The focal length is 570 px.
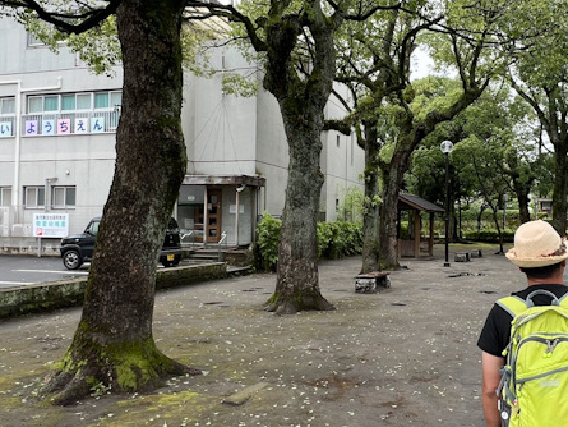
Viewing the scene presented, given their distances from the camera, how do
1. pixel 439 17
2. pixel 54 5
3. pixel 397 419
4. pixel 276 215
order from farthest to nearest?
pixel 276 215, pixel 54 5, pixel 439 17, pixel 397 419

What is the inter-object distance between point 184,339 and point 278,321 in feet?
6.36

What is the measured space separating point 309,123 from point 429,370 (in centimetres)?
567

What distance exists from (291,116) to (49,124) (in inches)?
693

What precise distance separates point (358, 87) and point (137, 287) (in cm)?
1886

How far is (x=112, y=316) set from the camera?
6481mm

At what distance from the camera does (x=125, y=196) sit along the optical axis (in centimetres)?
639

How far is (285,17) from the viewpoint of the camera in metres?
10.3

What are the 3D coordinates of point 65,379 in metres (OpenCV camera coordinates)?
(-2.23, 1.72, 6.33)

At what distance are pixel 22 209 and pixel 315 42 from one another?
61.8 feet

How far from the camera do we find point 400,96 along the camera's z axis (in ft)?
53.5

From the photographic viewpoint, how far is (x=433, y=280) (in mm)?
17144

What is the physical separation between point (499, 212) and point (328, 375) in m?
39.2

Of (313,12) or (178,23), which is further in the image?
(313,12)

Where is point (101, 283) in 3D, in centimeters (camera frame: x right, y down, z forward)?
(-192, 75, 648)

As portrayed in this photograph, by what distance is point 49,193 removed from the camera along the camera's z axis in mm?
25422

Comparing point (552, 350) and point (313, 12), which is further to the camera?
point (313, 12)

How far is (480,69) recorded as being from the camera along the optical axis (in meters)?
18.1

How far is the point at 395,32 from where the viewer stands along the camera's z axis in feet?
58.0

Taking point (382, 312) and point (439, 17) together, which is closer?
point (382, 312)

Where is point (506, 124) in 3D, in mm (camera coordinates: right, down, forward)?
(12020, -4777, 29359)

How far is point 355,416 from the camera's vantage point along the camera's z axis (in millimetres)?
5455

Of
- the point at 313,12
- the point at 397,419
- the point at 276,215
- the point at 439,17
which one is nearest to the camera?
the point at 397,419
